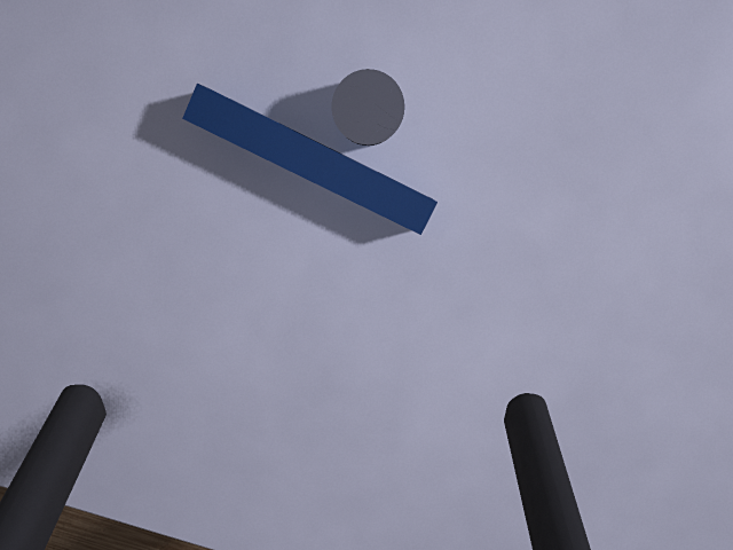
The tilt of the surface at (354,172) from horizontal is 0 degrees.
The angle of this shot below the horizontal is 79 degrees.
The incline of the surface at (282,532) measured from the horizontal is 0 degrees.
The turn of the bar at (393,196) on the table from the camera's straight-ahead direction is 64 degrees.
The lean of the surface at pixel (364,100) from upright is 90 degrees.
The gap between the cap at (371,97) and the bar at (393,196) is 0.006 m.
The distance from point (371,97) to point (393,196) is 0.035 m.
